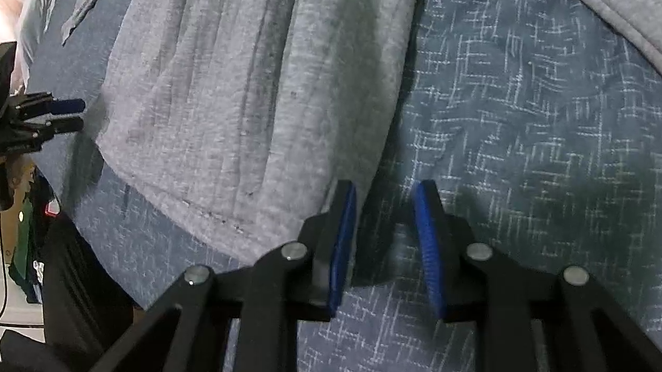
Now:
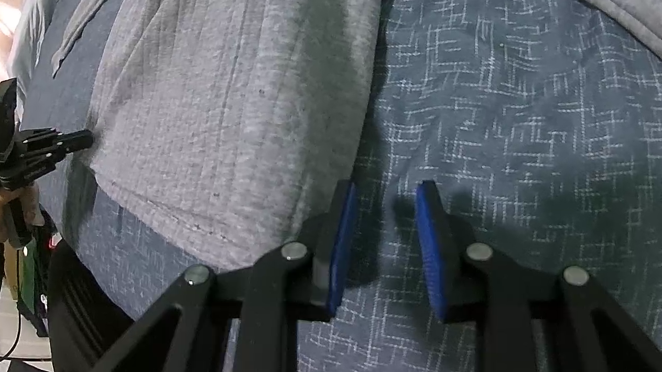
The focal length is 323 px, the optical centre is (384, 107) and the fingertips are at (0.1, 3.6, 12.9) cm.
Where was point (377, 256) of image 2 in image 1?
[394, 259]
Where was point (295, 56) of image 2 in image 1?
[329, 59]
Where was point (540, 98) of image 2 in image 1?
[561, 119]
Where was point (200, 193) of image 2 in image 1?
[221, 189]
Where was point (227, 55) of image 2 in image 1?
[256, 46]
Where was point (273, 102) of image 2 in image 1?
[304, 106]
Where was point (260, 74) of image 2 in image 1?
[292, 75]
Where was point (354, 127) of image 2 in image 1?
[380, 131]
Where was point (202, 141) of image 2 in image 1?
[224, 131]
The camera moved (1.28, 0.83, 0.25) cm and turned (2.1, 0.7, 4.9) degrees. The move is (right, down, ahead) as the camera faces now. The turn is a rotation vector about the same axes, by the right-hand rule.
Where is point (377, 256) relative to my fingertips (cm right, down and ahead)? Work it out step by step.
In image 1: (394, 259)
Lens distortion: too large to triangulate
Estimated depth ≈ 14.3 cm
Right of the camera ≈ -0.3 cm
Down from the camera ≈ 7.2 cm
From the fingertips = (right, down, depth) - fingertips = (-0.3, 7.2, 14.3) - (0.1, 3.6, 12.9) = (-0.4, 3.6, 1.4) cm
Would closing now pinch that exact spot? no
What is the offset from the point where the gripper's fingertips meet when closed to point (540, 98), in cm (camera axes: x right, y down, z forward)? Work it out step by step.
In image 1: (561, 119)
Lens distortion: significant, but it mostly cancels in the depth
Corrected for the turn = (561, 119) rotated by (-2.1, -0.7, -4.9) degrees = (557, 116)
Disparity in y = 116 - 98 = 18 px
Pixels from centre = 116 - 107 = 9 px
Depth = (focal length × move down - pixels from centre × move ahead) / disparity = (323 × 0.83 - 9 × 0.25) / 18 = (268.09 - 2.25) / 18 = 265.84 / 18 = 14.8 cm
Right of the camera ≈ 7.8 cm
Down from the camera ≈ -0.5 cm
From the fingertips = (right, down, depth) - fingertips = (7.8, -0.5, 14.8) - (0.1, 3.6, 12.9) = (7.7, -4.1, 1.9) cm
Would closing now pinch that exact spot? no
